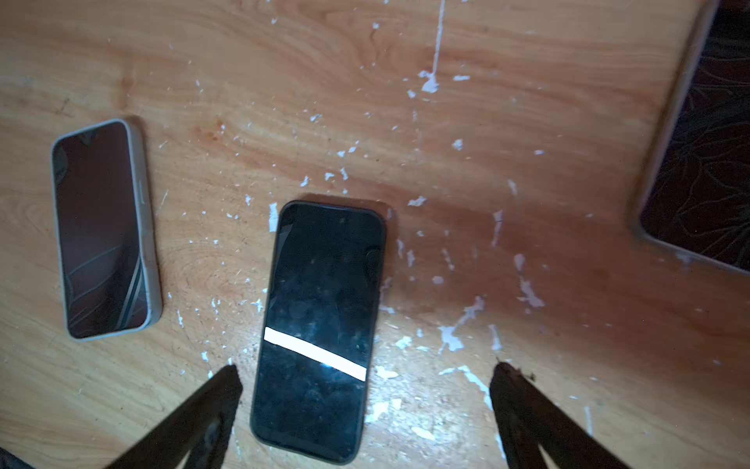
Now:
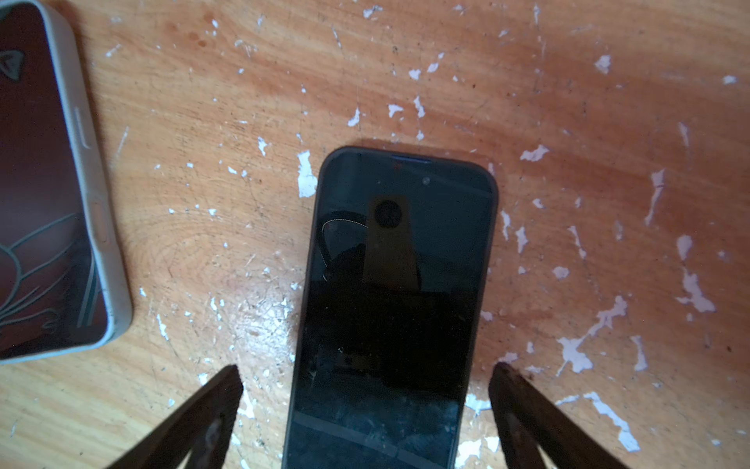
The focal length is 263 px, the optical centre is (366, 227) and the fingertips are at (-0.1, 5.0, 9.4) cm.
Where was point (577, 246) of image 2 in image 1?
[447, 261]
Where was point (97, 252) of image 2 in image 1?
[144, 267]
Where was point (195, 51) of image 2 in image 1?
[210, 143]
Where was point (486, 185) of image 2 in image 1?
[378, 225]
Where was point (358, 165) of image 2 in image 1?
[300, 212]
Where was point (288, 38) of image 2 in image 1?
[265, 134]
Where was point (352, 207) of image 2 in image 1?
[296, 239]
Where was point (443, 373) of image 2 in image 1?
[355, 347]
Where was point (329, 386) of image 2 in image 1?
[282, 357]
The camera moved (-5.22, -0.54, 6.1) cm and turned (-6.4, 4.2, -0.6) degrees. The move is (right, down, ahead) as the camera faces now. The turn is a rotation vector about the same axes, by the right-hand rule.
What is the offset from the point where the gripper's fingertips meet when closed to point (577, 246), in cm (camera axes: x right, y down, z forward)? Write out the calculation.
Match in image 1: (447, 261)
Lens distortion: small
Without the rotation = (447, 261) rotated by (6.4, -4.2, 0.6) degrees = (426, 232)
Parallax in x = 426 − 577 = -151 px
Pixels from centre = 426 − 366 = 60 px
Depth = (focal length × move right − pixels from centre × move ahead) ÷ parallax = (263 × (-5.22) − 60 × 6.1) ÷ (-151) = (-1372.86 − 366) ÷ (-151) = -1738.86 ÷ (-151) = 11.5 cm
Right of the camera = (x − centre x) × depth ÷ focal length = (577 − 366) × 11.5 ÷ 263 = 9.2 cm
Down from the camera = (y − centre y) × depth ÷ focal length = (246 − 227) × 11.5 ÷ 263 = 0.8 cm
Offset = (right, down, depth) − fingertips = (9.2, 0.8, 11.5) − (-0.1, 5.0, 9.4) = (9.3, -4.2, 2.1) cm
Between the fingers? no
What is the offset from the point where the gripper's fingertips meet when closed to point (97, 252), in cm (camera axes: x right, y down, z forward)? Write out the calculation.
Match in image 1: (144, 267)
Lens distortion: small
Without the rotation = (144, 267) rotated by (6.4, -4.2, 0.6) degrees = (111, 236)
Parallax in y = 236 − 252 = -16 px
Pixels from centre = 236 − 227 = 9 px
Depth = (focal length × move down − pixels from centre × move ahead) ÷ parallax = (263 × (-0.54) − 9 × 6.1) ÷ (-16) = (-142.02 − 54.9) ÷ (-16) = -196.92 ÷ (-16) = 12.3 cm
Right of the camera = (x − centre x) × depth ÷ focal length = (97 − 366) × 12.3 ÷ 263 = -12.6 cm
Down from the camera = (y − centre y) × depth ÷ focal length = (252 − 227) × 12.3 ÷ 263 = 1.2 cm
Offset = (right, down, depth) − fingertips = (-12.6, 1.2, 12.3) − (-0.1, 5.0, 9.4) = (-12.5, -3.8, 2.9) cm
Between the fingers? no
